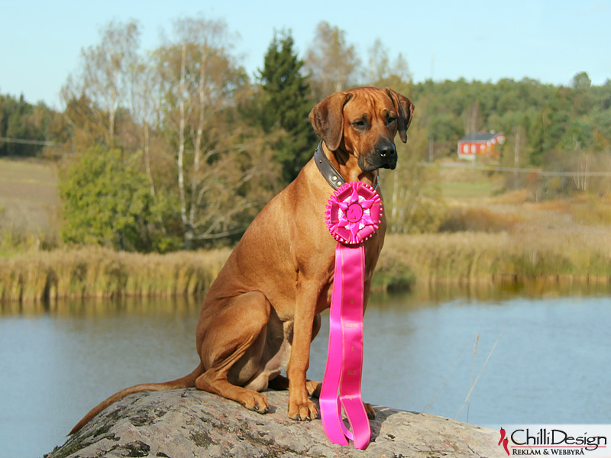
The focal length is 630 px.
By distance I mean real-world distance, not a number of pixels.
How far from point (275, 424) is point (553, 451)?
274 centimetres

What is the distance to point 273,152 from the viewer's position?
111 ft

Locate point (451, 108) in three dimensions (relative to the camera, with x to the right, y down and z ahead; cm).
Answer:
(1591, -1317, 6819)

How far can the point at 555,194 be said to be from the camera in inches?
1054

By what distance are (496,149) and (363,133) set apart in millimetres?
49411

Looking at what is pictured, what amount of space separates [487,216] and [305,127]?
39.6 feet

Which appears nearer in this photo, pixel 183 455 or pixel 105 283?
pixel 183 455

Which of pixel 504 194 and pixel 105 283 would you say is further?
pixel 504 194

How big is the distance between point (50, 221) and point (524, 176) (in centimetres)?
2680

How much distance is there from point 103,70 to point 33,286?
657 inches

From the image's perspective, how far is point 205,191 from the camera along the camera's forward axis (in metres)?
31.5

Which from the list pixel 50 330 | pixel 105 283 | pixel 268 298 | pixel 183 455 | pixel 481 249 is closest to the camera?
pixel 183 455

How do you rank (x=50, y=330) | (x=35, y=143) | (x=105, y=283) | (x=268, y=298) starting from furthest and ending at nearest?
(x=35, y=143), (x=105, y=283), (x=50, y=330), (x=268, y=298)

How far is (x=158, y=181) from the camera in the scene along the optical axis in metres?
31.0

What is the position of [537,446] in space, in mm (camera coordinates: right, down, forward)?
(1946, 1830, 5262)

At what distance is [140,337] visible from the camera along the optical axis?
15914 millimetres

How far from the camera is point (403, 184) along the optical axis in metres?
34.7

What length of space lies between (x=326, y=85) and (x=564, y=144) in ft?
55.2

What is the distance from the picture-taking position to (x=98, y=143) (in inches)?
1232

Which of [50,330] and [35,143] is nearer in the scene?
[50,330]

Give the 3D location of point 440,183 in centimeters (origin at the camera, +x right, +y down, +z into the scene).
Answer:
(792, -267, 3681)

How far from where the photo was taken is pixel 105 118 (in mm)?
33406

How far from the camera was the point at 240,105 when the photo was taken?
36.1 m
